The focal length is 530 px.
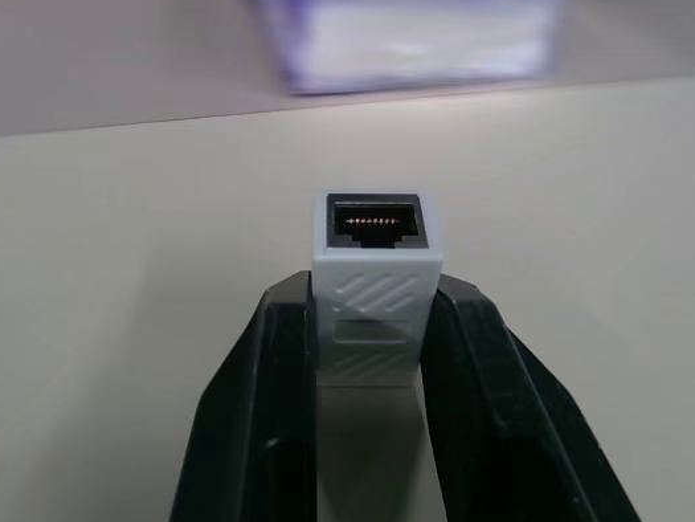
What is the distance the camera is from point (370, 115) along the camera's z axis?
0.531 ft

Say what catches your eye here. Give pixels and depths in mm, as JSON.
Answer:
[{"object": "white coupler", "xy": [373, 288], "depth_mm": 82}]

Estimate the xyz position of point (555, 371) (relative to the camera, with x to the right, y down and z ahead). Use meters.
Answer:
(0.036, 0.019, 0.092)

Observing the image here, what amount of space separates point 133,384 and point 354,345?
4.0 centimetres

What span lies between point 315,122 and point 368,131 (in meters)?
0.017

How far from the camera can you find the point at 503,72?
17.2 cm

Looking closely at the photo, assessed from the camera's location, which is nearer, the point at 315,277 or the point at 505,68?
the point at 315,277

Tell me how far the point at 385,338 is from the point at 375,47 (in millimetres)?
103

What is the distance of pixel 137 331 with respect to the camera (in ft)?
0.331

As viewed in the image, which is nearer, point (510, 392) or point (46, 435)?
point (510, 392)

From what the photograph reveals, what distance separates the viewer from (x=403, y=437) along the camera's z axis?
0.086 m

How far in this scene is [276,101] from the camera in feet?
0.544

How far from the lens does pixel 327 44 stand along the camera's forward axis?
15.4 centimetres

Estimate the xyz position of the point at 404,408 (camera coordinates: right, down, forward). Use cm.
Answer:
(1.0, 2.6, 9.1)

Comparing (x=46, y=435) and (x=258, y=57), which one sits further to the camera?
(x=258, y=57)

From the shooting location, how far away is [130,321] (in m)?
0.103

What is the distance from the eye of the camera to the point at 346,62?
15.8 cm
